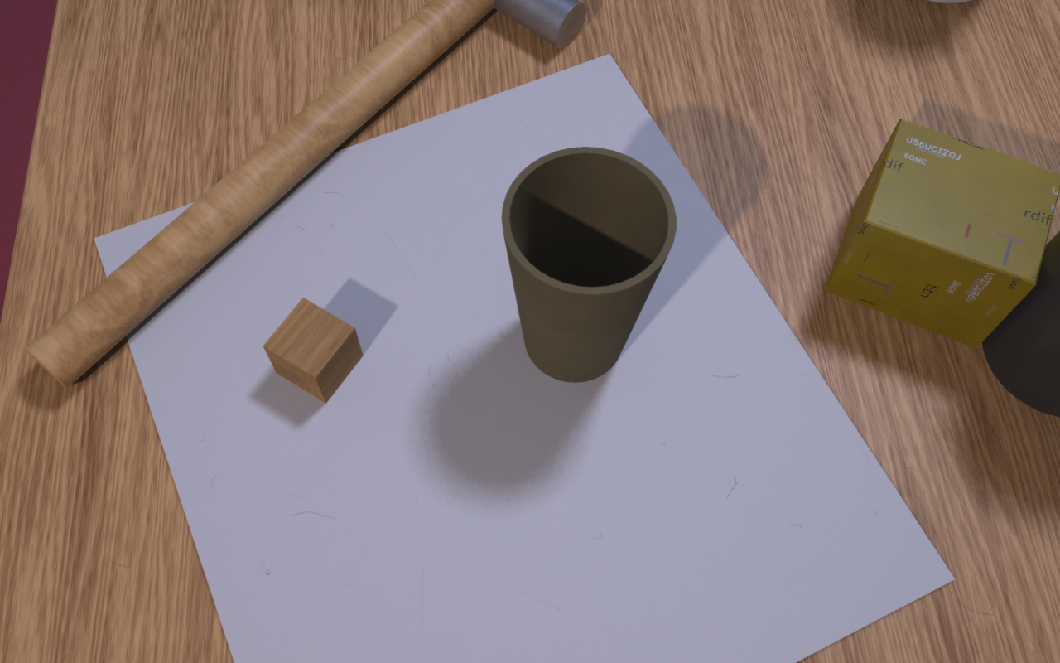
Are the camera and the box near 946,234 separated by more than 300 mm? yes
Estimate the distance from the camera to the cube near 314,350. 434 mm
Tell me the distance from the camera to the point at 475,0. 538 mm
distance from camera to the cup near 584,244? 443 mm
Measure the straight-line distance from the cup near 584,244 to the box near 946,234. 153 mm
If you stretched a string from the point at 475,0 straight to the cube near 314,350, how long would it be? 221 mm
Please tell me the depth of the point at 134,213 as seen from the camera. 499 mm
